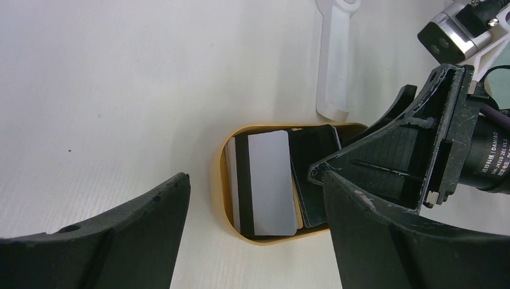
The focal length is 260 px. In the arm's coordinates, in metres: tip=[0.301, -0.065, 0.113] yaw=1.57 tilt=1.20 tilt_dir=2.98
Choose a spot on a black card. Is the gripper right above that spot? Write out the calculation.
Black card: pixel (314, 141)
Where the gripper would land: (219, 193)
Error right in the image: about 0.085 m
Error up in the image: about 0.049 m
Image right, in the arm's axes = (cos(yaw), sin(yaw)) = (cos(1.57), sin(1.57)) = (0.001, 1.000)
Image up, in the arm's axes = (-sin(yaw), cos(yaw)) = (-1.000, 0.001)
Move = error right * image right + error up * image up = 0.085 * (0.001, 1.000) + 0.049 * (-1.000, 0.001) = (-0.049, 0.085) m
Goal = tip + move = (0.301, -0.065) + (-0.049, 0.085) = (0.252, 0.020) m
Distance to move = sqrt((-0.049)^2 + 0.085^2) = 0.098 m
Lined up (within 0.02 m)? 0.098 >= 0.02, so no
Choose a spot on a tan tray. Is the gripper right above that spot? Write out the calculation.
Tan tray: pixel (349, 129)
Where the gripper would land: (219, 193)
Error right in the image: about 0.132 m
Error up in the image: about 0.068 m
Image right, in the arm's axes = (cos(yaw), sin(yaw)) = (cos(1.57), sin(1.57)) = (0.001, 1.000)
Image up, in the arm's axes = (-sin(yaw), cos(yaw)) = (-1.000, 0.001)
Move = error right * image right + error up * image up = 0.132 * (0.001, 1.000) + 0.068 * (-1.000, 0.001) = (-0.068, 0.132) m
Goal = tip + move = (0.301, -0.065) + (-0.068, 0.132) = (0.233, 0.067) m
Distance to move = sqrt((-0.068)^2 + 0.132^2) = 0.148 m
Lined up (within 0.02 m)? 0.148 >= 0.02, so no
